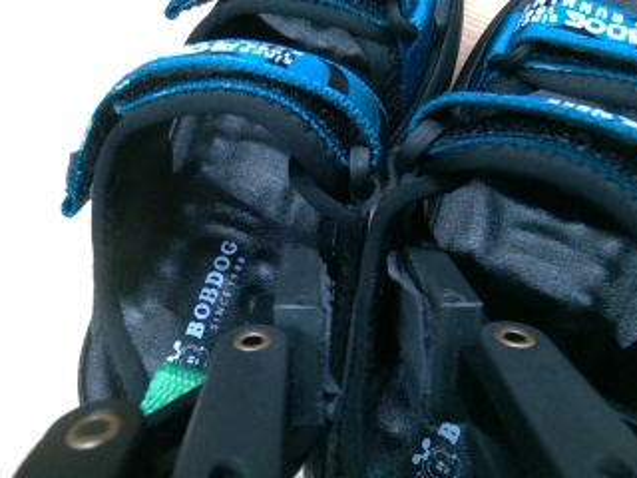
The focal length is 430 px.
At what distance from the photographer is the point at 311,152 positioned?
84 millimetres

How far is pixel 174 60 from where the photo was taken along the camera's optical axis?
0.089m

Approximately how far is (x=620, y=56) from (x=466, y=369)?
8.4cm

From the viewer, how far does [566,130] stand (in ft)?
0.247

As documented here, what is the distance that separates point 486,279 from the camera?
0.105 m

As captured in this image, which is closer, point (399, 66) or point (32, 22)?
point (399, 66)

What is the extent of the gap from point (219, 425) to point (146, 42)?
0.587 ft

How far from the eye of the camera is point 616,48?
0.099m

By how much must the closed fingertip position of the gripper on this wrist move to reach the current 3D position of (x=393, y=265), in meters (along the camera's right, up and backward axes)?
(0.005, 0.001, 0.023)

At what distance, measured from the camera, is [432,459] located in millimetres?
91

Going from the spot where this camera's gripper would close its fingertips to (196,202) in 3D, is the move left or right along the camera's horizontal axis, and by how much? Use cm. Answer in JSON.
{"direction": "left", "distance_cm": 4.2}

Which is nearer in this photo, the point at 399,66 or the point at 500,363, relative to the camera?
the point at 500,363

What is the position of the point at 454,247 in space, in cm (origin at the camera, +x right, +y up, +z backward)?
(3.4, -0.2, -10.8)

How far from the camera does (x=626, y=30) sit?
0.099 meters

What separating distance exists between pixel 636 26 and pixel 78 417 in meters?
0.135

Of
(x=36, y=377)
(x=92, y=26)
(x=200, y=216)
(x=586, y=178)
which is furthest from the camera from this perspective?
(x=92, y=26)

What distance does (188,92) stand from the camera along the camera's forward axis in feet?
0.271

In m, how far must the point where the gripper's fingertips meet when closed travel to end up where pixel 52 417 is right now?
0.121

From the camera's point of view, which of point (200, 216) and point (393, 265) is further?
point (200, 216)

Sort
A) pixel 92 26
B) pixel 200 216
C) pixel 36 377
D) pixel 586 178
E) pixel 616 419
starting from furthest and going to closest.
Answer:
pixel 92 26 → pixel 36 377 → pixel 200 216 → pixel 586 178 → pixel 616 419

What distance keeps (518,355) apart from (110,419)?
57 millimetres

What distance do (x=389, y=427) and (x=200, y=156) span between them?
0.266 feet

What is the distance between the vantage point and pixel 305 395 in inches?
2.76

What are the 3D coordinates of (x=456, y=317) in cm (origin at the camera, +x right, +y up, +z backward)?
(2.2, -1.3, -6.9)

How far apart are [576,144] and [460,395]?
48 millimetres

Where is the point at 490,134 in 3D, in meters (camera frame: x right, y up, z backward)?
(0.032, 0.019, -0.079)

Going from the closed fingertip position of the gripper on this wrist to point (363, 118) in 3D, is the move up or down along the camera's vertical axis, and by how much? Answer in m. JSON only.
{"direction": "up", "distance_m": 0.029}
